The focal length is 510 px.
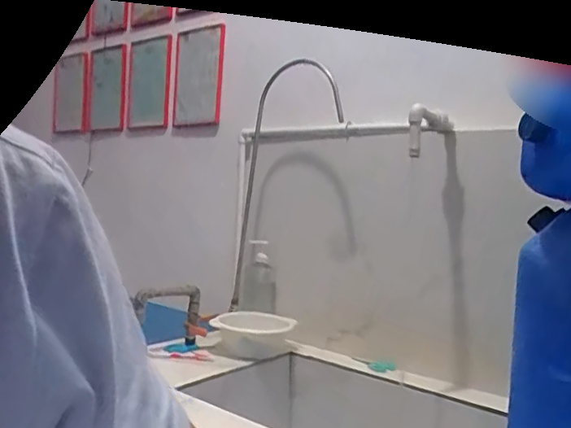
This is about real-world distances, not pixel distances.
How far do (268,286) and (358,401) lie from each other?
425 millimetres

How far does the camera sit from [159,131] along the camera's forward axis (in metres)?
1.922

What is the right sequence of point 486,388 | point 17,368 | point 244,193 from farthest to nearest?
point 244,193, point 486,388, point 17,368

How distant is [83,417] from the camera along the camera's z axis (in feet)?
0.760

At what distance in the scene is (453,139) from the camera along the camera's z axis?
3.823 feet

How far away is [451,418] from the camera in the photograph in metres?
1.118

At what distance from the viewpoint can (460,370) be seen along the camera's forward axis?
3.895 ft

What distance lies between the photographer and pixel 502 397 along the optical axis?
111.8 cm

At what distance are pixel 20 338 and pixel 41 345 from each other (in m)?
0.010

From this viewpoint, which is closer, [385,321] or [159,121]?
[385,321]

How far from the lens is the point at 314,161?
1.476 metres

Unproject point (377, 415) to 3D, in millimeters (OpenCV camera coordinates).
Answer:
(219, 478, 1211)

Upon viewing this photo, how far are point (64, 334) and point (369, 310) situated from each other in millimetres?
1185

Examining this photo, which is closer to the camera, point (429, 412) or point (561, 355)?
point (561, 355)

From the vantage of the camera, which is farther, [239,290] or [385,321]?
[239,290]

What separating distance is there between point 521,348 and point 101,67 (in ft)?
6.287

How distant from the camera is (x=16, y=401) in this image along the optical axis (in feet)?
0.679

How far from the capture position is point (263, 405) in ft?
4.118

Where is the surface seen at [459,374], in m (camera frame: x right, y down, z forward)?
(0.406, 0.375, 1.191)

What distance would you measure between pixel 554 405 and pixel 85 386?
0.679m

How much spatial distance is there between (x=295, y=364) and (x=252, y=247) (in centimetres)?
36.5

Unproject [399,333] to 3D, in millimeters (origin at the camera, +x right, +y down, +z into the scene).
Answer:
(289, 301, 1289)

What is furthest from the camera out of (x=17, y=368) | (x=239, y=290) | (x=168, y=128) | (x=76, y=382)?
(x=168, y=128)
